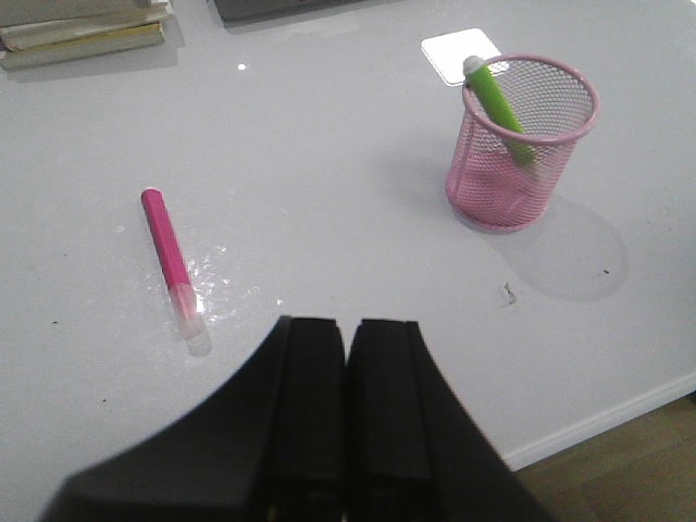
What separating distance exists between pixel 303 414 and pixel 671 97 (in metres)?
0.542

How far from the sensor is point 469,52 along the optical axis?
0.538m

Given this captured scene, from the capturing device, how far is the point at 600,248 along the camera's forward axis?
1.312ft

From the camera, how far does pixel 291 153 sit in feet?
1.492

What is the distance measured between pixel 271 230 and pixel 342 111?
145mm

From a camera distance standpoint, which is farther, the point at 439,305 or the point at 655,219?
the point at 655,219

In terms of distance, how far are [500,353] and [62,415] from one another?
275mm

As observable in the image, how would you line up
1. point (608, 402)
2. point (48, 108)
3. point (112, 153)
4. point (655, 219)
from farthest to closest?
point (48, 108) > point (112, 153) > point (655, 219) > point (608, 402)

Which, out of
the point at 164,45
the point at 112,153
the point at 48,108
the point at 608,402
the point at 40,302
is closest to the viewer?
the point at 608,402

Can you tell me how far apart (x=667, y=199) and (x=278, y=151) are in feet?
1.041

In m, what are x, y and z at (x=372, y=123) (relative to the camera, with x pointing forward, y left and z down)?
(0.477, -0.021, -0.101)

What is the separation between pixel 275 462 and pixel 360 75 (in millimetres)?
481

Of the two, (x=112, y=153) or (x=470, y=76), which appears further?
(x=112, y=153)

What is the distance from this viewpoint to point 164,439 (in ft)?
0.236

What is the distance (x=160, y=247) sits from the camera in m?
0.381

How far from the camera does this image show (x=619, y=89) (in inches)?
19.95

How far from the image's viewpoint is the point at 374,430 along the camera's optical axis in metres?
0.080

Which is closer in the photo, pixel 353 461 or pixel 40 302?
pixel 353 461

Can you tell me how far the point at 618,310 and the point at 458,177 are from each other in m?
0.143

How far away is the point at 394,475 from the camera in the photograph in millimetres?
72

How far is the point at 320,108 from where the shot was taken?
0.489 meters

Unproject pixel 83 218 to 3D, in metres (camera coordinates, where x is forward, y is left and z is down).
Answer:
(0.412, 0.204, -0.014)

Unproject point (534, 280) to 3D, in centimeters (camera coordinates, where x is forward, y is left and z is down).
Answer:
(38.3, -13.3, 3.1)
